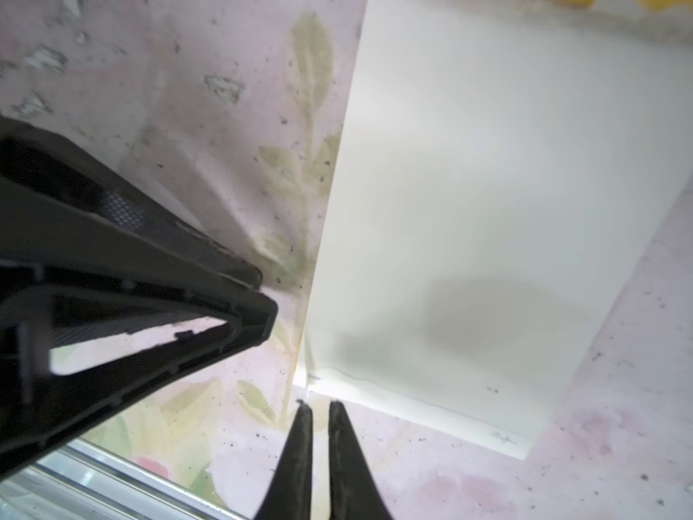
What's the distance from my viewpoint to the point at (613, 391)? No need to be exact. 12 cm
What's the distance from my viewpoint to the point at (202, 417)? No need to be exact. 15 cm
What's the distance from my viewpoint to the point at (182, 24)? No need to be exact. 9 cm
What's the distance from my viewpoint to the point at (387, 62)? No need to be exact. 9 cm
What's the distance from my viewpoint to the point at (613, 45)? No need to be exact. 9 cm
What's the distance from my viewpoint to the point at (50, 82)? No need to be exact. 10 cm
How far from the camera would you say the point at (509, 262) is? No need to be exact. 11 cm
